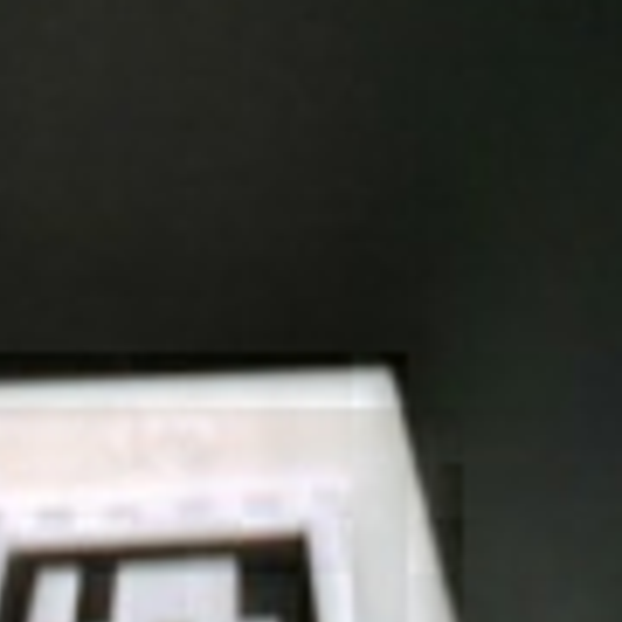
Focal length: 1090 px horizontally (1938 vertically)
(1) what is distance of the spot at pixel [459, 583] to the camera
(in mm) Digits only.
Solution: 109
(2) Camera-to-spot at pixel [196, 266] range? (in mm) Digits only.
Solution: 102
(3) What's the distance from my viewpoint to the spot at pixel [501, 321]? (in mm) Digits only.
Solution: 105
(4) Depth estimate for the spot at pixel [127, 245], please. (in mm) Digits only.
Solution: 101
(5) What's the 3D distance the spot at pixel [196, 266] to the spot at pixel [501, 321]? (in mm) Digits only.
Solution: 29
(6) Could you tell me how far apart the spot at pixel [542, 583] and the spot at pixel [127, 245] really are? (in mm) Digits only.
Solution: 45
